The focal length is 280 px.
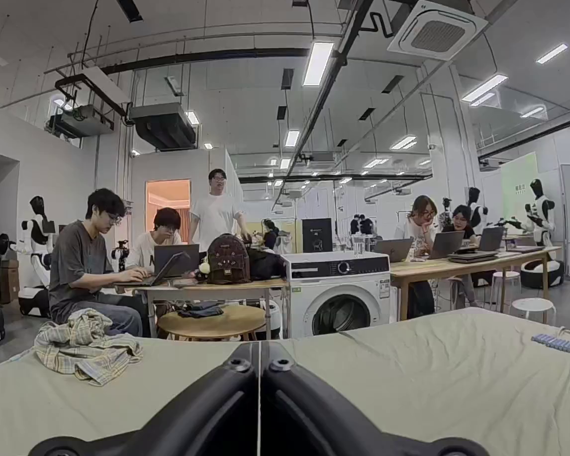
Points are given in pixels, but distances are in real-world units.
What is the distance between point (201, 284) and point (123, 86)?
18.939 ft

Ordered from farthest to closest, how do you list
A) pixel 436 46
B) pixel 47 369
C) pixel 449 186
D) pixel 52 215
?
pixel 449 186 > pixel 52 215 > pixel 436 46 > pixel 47 369

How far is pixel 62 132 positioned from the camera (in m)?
4.55

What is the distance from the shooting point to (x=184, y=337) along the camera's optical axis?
5.000ft

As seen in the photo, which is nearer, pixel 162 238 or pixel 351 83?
pixel 162 238

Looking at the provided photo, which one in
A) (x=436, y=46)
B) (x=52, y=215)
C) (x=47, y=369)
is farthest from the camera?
(x=52, y=215)

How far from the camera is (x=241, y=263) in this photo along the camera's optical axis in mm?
1544

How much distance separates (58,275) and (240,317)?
1222mm

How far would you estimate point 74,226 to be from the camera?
1.37 meters

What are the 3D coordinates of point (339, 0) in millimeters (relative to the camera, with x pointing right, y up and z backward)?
(1153, 4232, -4141)

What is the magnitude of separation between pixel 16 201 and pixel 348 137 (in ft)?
29.48

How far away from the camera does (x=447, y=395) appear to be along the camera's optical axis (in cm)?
55.7

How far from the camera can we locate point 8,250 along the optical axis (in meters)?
3.03

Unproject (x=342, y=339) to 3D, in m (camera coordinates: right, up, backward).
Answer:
(0.236, -0.443, -1.064)

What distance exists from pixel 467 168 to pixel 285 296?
653.1 cm

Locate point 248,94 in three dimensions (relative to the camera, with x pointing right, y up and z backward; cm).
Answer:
(-94.9, 368.3, -718.4)

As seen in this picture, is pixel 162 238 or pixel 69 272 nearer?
pixel 69 272

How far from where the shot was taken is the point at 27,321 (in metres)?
2.31

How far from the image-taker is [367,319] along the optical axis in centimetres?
157.6

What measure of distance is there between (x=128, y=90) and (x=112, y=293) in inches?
212.72

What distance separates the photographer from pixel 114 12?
363.8cm

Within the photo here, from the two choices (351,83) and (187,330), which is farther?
(351,83)

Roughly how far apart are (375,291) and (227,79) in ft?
22.55
